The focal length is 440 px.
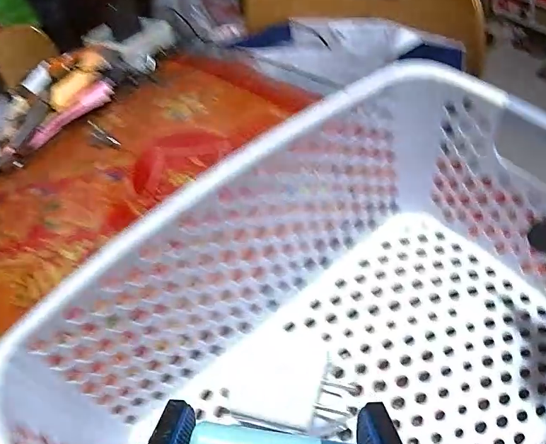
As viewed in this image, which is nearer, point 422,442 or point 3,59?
point 422,442

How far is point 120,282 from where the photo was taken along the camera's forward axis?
0.198 m

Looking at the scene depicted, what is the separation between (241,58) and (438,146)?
0.393 meters

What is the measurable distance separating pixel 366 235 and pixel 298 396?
0.488 ft

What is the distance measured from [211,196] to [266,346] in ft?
0.259

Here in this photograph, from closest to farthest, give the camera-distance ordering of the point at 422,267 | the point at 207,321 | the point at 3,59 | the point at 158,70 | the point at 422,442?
the point at 422,442, the point at 207,321, the point at 422,267, the point at 158,70, the point at 3,59

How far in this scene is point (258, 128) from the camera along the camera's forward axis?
0.453 metres

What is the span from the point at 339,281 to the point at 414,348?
70 mm

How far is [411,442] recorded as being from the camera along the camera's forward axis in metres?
0.215

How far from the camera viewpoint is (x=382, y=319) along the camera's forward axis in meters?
0.266

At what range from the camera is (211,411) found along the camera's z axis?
244 millimetres

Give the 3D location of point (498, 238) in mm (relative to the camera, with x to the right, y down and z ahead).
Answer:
(154, 6, 270)

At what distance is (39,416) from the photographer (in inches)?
6.64

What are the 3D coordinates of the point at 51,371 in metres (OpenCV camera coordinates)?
(-0.111, 0.070, 0.186)

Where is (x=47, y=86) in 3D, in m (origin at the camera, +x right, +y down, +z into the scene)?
(-0.343, -0.222, 0.587)

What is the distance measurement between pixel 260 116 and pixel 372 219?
0.712 ft

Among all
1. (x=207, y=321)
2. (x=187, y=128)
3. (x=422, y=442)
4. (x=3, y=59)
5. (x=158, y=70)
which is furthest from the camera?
(x=3, y=59)

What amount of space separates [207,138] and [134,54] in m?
0.281

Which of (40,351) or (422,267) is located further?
(422,267)

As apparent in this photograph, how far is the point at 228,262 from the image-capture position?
240mm

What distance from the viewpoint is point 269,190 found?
23.4 cm

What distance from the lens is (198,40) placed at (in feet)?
2.195

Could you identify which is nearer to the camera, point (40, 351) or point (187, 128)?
point (40, 351)
